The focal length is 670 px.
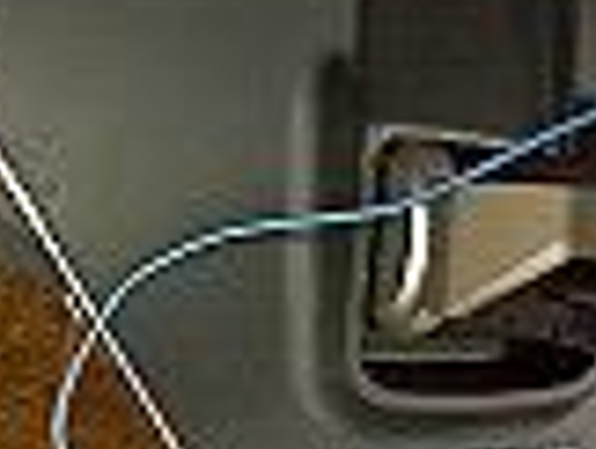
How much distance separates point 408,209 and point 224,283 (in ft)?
0.430

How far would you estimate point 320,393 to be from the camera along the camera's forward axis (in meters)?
0.446

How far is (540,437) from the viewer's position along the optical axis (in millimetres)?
499

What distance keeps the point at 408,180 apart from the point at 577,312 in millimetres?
121

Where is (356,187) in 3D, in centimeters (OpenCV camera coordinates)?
(3.7, -2.3, 41.6)

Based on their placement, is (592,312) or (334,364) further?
(334,364)

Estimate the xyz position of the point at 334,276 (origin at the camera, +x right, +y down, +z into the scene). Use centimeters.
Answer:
(2.4, 3.3, 42.1)

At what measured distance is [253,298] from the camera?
16.82 inches

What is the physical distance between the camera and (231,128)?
1.372 feet

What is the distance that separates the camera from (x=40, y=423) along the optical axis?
690mm

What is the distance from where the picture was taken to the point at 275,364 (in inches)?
17.18

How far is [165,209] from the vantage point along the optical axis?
0.408 m

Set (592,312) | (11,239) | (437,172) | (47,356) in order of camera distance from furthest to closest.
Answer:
(47,356) → (11,239) → (437,172) → (592,312)

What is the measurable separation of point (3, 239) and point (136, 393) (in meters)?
0.136

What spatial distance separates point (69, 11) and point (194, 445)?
26.6 cm

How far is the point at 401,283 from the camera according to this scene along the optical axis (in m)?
0.359

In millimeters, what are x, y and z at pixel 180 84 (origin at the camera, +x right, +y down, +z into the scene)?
(-68, -83, 413)

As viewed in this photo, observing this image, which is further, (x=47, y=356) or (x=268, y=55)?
(x=47, y=356)

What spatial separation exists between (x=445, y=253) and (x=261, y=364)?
15.5cm

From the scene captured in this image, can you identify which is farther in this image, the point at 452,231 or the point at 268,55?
the point at 268,55

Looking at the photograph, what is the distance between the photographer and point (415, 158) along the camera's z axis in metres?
0.374

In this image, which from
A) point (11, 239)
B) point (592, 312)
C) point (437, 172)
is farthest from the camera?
point (11, 239)

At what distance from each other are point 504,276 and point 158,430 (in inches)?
8.90
